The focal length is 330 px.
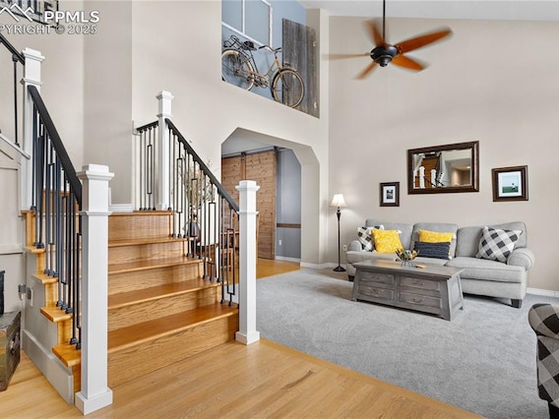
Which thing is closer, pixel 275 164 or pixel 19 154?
pixel 19 154

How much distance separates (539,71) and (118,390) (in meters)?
5.99

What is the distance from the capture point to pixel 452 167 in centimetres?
519

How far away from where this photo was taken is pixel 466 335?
9.49ft

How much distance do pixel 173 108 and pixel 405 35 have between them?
14.0 feet

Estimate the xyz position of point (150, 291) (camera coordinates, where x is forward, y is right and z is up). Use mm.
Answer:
(2572, -995, -634)

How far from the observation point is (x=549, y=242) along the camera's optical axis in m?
4.30

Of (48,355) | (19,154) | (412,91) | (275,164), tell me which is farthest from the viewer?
(275,164)

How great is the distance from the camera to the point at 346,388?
1982 millimetres

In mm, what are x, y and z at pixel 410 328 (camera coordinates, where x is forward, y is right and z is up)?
(3106, 1264, -1137)

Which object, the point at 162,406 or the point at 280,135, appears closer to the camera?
the point at 162,406

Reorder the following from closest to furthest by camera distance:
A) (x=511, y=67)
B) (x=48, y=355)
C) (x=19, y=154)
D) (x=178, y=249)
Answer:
(x=48, y=355) < (x=19, y=154) < (x=178, y=249) < (x=511, y=67)

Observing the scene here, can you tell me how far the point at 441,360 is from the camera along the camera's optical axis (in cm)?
242

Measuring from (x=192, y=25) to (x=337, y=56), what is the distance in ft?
6.71

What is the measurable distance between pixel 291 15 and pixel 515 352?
633 cm

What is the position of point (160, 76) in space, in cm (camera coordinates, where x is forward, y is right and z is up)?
(404, -143, 162)

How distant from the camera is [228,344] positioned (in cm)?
256

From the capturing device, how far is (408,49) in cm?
314

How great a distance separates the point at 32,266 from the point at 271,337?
189 cm

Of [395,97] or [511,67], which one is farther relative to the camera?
[395,97]

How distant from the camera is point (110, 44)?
3931mm

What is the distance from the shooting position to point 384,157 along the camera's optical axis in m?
5.94

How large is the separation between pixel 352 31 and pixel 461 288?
204 inches
